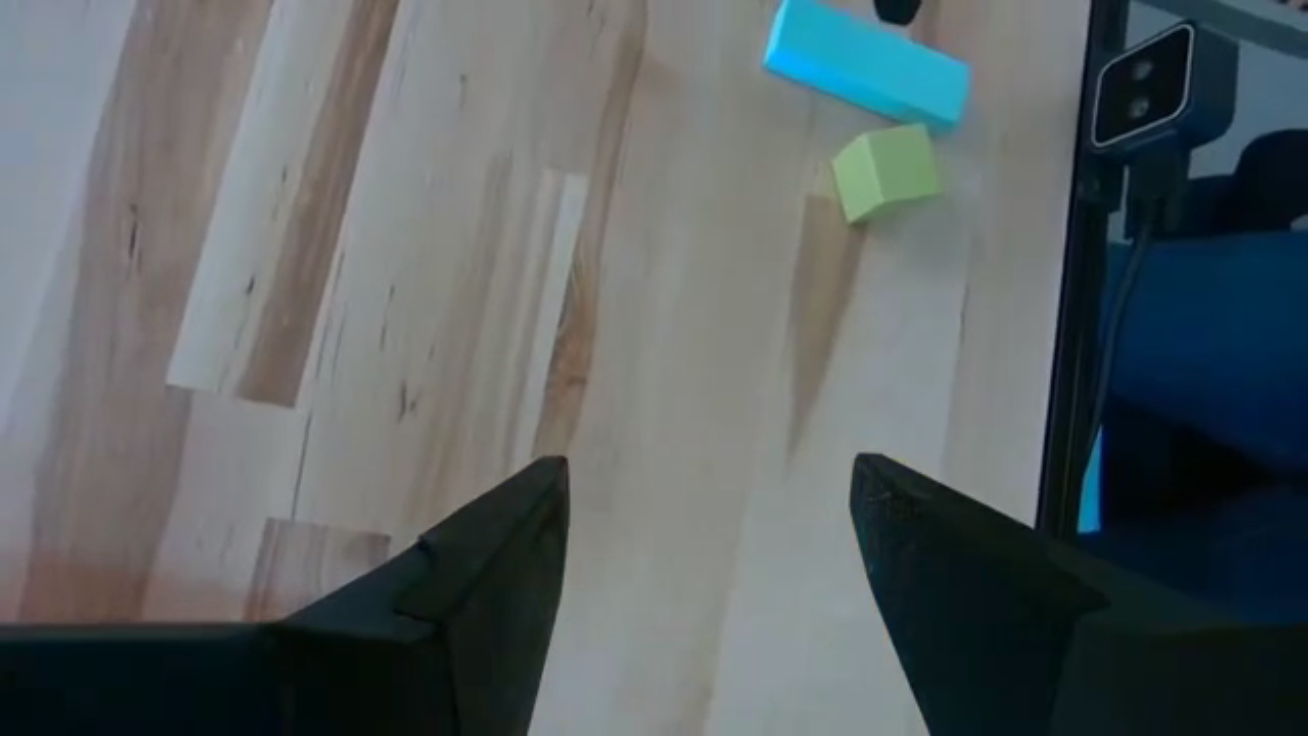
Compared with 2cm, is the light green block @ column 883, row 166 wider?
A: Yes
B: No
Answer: A
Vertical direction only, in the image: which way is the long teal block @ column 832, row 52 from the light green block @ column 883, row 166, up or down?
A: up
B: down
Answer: A
